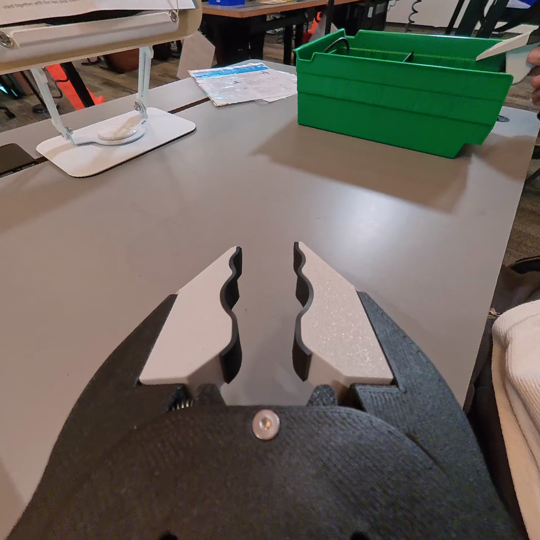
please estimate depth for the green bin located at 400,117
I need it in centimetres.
~33.6 centimetres
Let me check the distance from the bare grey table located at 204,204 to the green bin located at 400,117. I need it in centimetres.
~31.6 centimetres
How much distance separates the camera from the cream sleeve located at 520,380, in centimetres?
~18.9 centimetres
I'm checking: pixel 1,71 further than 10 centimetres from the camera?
yes
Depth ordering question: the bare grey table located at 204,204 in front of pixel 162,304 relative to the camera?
no
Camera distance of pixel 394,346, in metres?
~0.072 metres
